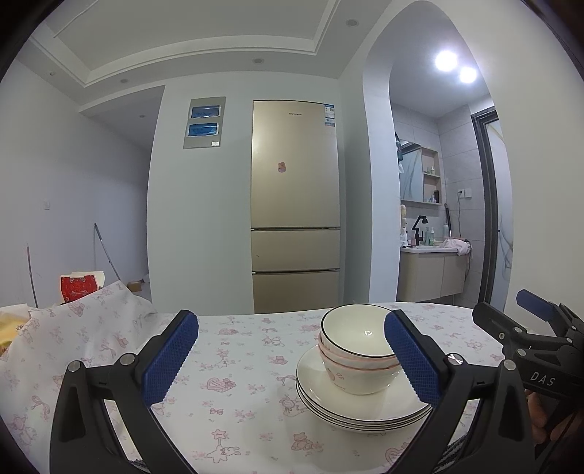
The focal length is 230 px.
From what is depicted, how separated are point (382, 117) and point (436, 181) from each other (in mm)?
1074

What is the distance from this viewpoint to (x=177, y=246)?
5.487ft

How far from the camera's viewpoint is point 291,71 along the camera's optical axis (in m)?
1.653

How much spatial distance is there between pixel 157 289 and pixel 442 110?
3.411m

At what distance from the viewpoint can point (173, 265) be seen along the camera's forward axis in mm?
1676

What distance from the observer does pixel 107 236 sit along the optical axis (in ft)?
7.641

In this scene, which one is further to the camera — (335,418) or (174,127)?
(174,127)

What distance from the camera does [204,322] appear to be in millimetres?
521

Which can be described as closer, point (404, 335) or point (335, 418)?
point (404, 335)

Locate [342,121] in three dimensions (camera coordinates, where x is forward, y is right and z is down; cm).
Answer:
(179.8, 47.2, -114.3)

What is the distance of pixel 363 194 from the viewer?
5.060ft

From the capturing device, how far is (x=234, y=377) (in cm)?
30.9

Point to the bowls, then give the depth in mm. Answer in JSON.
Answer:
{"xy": [360, 356], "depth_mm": 206}

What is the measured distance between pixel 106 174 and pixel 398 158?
136.92 inches

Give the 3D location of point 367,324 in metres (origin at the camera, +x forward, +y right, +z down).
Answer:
(0.279, 0.103, 0.107)

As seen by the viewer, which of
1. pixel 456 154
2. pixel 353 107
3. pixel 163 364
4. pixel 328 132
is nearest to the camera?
pixel 163 364

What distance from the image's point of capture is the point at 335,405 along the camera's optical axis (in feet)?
0.729

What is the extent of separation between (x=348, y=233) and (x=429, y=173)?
117.0 centimetres
